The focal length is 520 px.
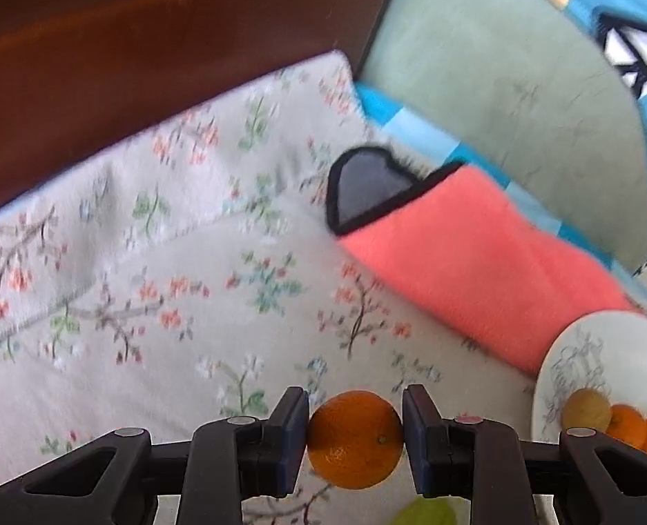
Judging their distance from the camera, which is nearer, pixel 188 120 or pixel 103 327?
pixel 103 327

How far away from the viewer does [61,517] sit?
0.063m

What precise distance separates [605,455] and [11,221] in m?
0.250

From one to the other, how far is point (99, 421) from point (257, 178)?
0.172 meters

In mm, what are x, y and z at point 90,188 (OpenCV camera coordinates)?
(-119, -38, 243)

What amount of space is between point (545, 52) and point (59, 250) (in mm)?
361

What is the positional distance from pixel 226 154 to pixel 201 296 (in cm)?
9.1

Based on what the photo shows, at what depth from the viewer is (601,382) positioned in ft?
0.897

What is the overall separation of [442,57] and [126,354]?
1.143 feet

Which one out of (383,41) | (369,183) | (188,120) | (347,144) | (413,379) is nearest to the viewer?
(413,379)

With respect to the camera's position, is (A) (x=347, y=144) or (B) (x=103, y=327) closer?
(B) (x=103, y=327)

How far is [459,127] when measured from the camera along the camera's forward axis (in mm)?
437

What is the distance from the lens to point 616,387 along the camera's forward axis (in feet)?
0.907

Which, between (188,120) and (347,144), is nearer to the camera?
(188,120)

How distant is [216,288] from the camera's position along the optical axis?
26.4 cm

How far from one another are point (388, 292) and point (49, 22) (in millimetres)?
226

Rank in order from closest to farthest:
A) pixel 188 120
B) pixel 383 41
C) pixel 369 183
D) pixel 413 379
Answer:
pixel 413 379
pixel 188 120
pixel 369 183
pixel 383 41

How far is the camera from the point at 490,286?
286mm

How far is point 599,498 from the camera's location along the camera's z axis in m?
0.065

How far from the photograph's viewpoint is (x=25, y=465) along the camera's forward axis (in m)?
0.180

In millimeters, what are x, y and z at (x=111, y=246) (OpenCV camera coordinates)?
(-112, -9, 256)

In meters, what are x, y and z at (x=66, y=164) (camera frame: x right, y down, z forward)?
(-0.137, -0.052, 0.248)

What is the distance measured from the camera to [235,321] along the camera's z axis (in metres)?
0.253
